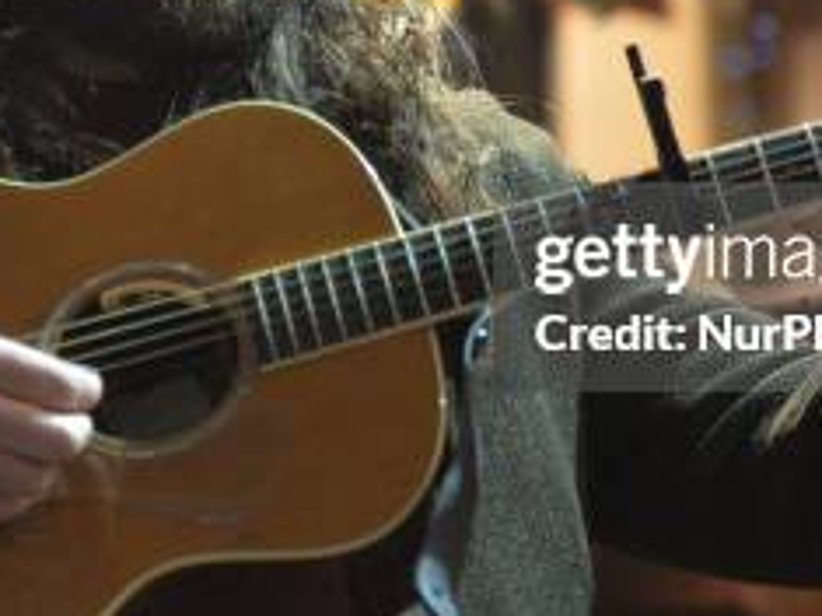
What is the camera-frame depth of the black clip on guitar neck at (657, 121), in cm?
199.0
